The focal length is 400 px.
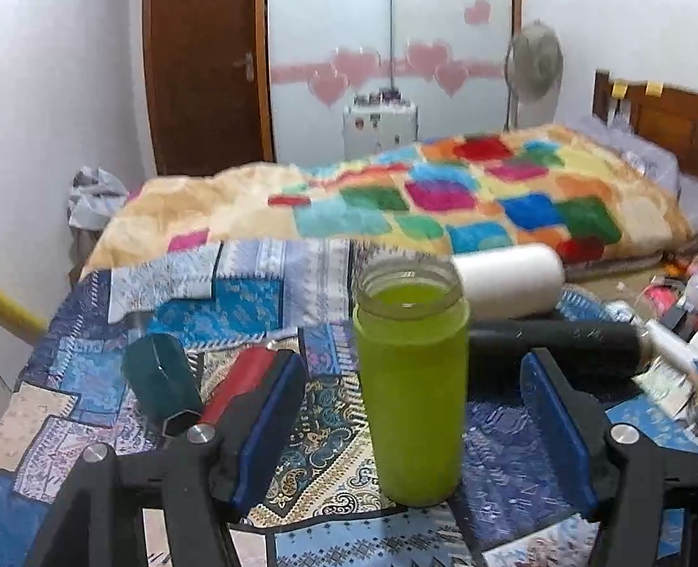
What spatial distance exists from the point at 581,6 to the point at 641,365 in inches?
76.35

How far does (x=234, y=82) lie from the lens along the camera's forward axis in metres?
2.390

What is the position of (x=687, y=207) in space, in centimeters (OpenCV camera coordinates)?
(104.7, -22.5, 87.6)

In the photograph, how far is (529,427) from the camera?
0.999 feet

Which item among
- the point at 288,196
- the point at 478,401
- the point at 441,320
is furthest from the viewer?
the point at 288,196

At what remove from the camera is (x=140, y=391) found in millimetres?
322

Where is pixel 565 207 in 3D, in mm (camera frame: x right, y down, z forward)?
(519, -181, 836)

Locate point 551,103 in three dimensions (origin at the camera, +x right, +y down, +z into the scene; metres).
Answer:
(1.088, -0.995, 1.795)

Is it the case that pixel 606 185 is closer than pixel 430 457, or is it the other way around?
pixel 430 457

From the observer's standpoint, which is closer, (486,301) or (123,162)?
(486,301)

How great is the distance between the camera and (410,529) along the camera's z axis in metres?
0.240

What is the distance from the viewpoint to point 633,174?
0.948m

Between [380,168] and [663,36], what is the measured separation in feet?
4.140

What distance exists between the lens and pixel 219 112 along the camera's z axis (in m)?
2.485

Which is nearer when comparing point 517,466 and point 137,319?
point 517,466

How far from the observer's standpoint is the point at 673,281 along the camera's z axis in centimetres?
73.4

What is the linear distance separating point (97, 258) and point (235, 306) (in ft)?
1.230

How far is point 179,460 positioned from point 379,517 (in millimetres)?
227

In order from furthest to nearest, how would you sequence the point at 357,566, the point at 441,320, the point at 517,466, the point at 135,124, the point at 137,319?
the point at 135,124
the point at 137,319
the point at 517,466
the point at 357,566
the point at 441,320

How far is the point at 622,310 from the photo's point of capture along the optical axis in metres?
0.687

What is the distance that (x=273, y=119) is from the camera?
205.0cm

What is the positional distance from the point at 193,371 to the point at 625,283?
3.005ft

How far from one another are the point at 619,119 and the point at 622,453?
5.943 feet
